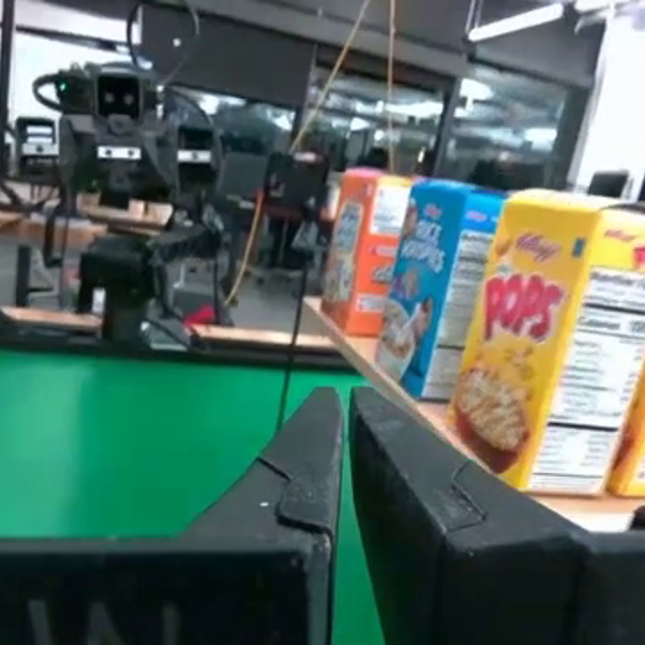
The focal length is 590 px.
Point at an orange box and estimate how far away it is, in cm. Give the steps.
Location: (371, 190)
Edges: (347, 332), (379, 172)
Span in the image = √((379 - 347)² + (332 - 172)²) = 163 px
Actual span ≈ 12.1 cm
Distance from the camera = focal length · actual span / span in the image = 590 · 12.1 / 163 = 43.8 cm
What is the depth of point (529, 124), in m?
4.108
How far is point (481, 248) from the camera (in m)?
0.309
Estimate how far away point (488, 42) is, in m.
3.920
